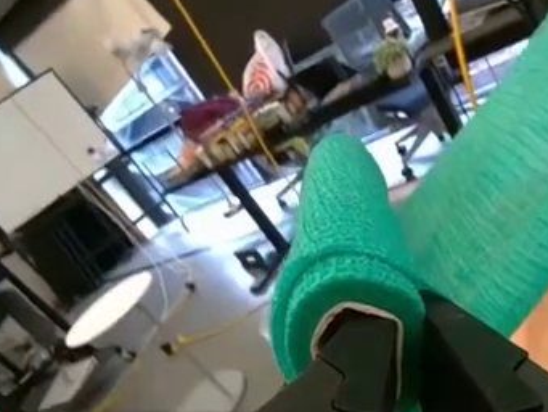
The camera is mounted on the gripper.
Question: Give the depth of pixel 376,126 relative to the camera. [m]
Answer: 3.66 meters

Question: At what distance from the camera does pixel 256,124 appear, in m?
Answer: 2.64 meters

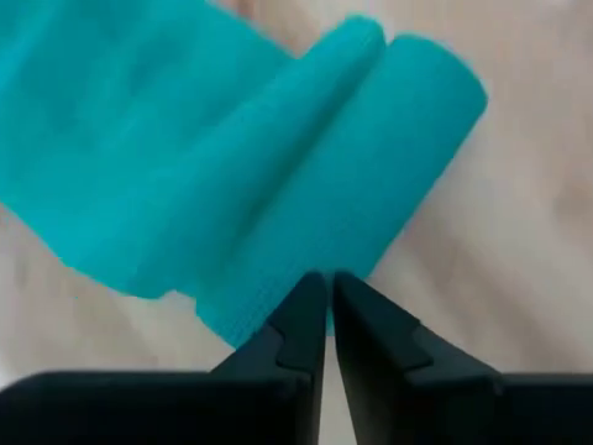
Question: Give the depth of pixel 195,155 relative to the camera. [m]
Answer: 0.12 meters

Question: At what distance from the camera does pixel 260,43 appear, in m?
Answer: 0.13 meters

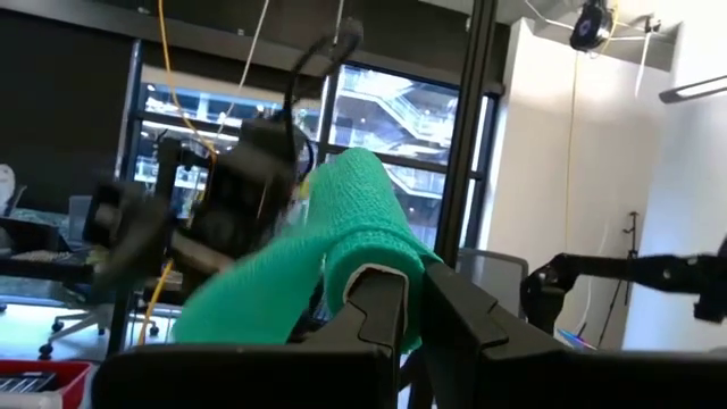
Question: Give the depth of pixel 324,17 relative to the camera. [m]
Answer: 3.35 meters

Question: At what distance from the camera does pixel 120,167 appear, in m?
Answer: 3.07 meters

